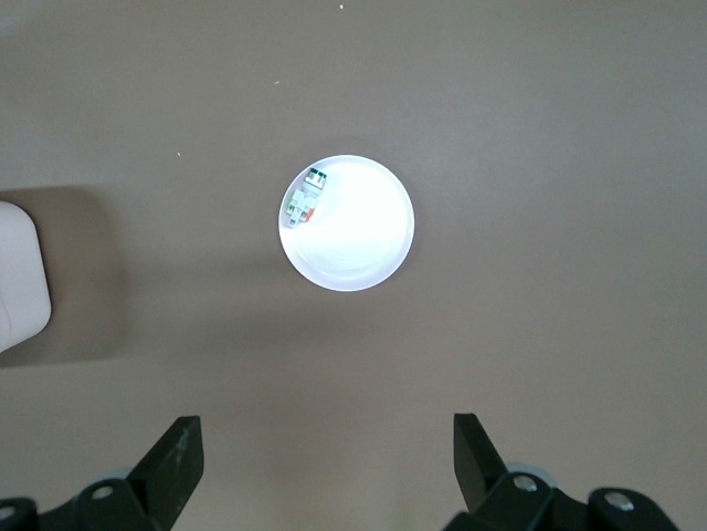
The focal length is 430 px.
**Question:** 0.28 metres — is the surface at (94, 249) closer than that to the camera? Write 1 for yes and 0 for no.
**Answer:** 0

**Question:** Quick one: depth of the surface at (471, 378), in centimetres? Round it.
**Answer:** It's 63 centimetres away.

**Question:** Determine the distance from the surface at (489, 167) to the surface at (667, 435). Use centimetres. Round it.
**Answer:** Roughly 48 centimetres.

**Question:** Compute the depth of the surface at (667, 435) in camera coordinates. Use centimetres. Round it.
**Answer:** Estimated at 63 centimetres.

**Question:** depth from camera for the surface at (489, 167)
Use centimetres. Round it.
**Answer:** Roughly 58 centimetres from the viewpoint.

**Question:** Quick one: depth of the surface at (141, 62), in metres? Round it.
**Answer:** That's 0.57 metres.

